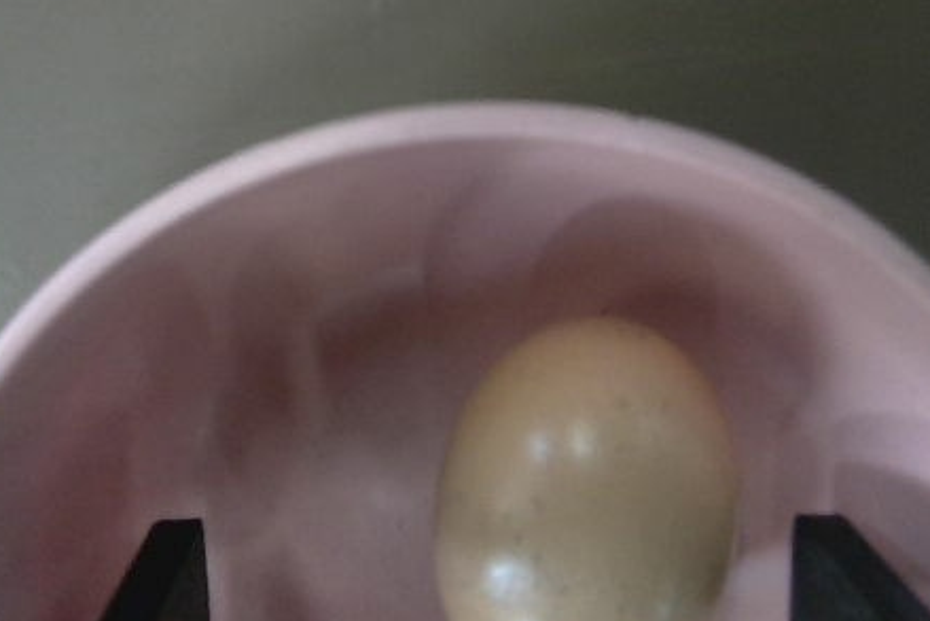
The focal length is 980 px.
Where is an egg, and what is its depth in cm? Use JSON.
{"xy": [587, 484], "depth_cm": 12.9}
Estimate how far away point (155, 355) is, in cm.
13.3
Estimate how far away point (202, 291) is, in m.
0.131
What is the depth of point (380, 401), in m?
0.157
